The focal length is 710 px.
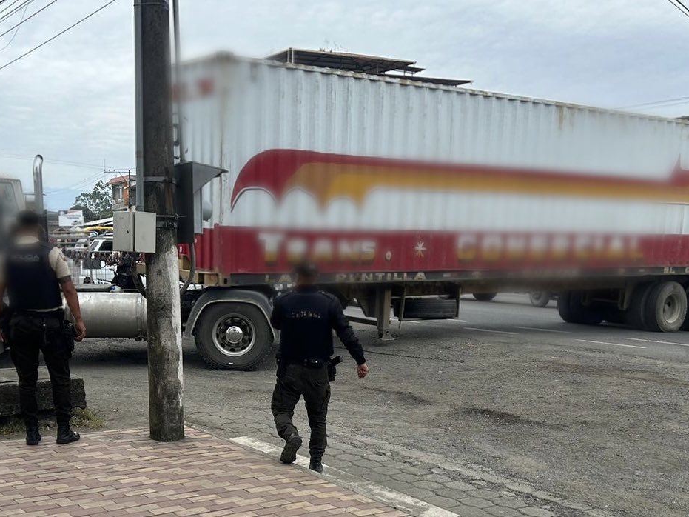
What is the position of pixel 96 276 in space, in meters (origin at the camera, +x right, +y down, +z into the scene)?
(-4.17, 0.30, 11.90)

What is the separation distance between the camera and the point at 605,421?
737 centimetres

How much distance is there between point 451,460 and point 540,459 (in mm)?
783

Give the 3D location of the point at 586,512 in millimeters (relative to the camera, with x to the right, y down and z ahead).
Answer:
(1622, 1700, 4845)

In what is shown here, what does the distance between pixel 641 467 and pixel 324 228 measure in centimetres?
550

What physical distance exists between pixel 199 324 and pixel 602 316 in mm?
10040

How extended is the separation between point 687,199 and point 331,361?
11761 millimetres

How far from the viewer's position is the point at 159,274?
18.1 ft

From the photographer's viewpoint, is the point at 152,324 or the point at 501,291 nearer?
the point at 152,324

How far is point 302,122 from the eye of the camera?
9.90 metres

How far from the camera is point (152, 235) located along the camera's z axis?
5.32 m

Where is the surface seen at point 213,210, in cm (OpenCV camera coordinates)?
(-175, -64, 947)

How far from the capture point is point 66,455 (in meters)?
5.14

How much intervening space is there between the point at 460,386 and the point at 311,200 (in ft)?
10.8

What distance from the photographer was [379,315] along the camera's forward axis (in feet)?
37.8

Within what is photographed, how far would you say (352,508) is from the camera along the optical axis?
4.30 meters

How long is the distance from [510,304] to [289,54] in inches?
516

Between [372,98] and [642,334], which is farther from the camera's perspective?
[642,334]

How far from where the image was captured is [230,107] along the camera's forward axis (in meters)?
9.29

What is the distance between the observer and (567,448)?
6435mm

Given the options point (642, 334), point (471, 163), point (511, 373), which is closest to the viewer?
point (511, 373)

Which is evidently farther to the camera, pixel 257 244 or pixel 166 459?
pixel 257 244

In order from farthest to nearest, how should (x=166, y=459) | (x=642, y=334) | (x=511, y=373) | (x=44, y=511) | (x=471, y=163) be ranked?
(x=642, y=334)
(x=471, y=163)
(x=511, y=373)
(x=166, y=459)
(x=44, y=511)
